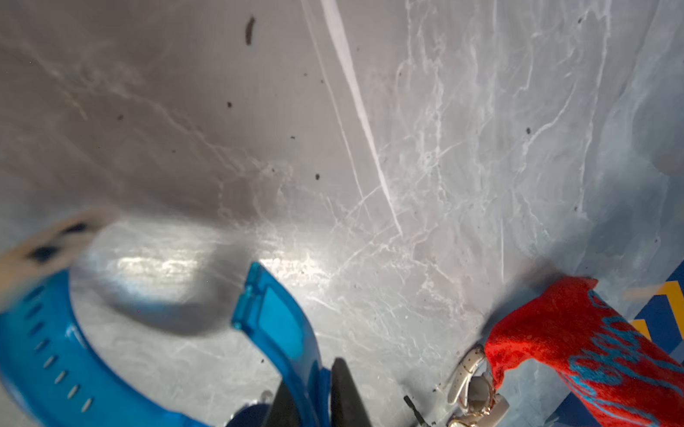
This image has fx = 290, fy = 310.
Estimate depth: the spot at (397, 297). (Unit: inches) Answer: 7 inches
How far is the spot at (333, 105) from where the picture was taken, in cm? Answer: 10 centimetres
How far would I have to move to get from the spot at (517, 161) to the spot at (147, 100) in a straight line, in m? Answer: 0.18 metres
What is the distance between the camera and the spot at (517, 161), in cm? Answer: 17 centimetres
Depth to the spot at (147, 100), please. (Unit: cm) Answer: 7 centimetres
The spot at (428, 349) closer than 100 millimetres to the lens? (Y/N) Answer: N
